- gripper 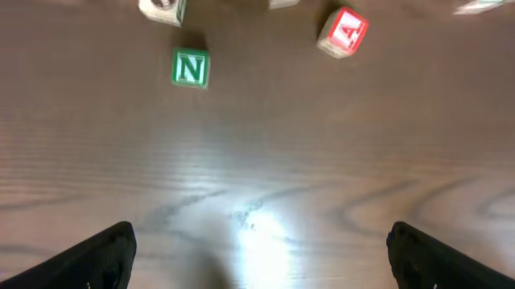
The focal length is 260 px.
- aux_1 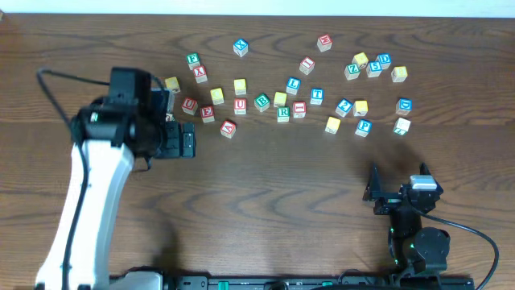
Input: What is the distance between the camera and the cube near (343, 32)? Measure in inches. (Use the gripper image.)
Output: around 9.1 in
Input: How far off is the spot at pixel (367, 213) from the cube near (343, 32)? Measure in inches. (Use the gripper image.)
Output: around 8.1 in
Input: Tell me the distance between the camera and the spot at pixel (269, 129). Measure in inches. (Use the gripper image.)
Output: around 10.8 in
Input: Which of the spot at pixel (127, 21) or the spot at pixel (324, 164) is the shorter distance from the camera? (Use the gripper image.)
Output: the spot at pixel (127, 21)
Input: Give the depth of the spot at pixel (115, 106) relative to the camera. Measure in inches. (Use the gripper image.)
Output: around 9.8 in
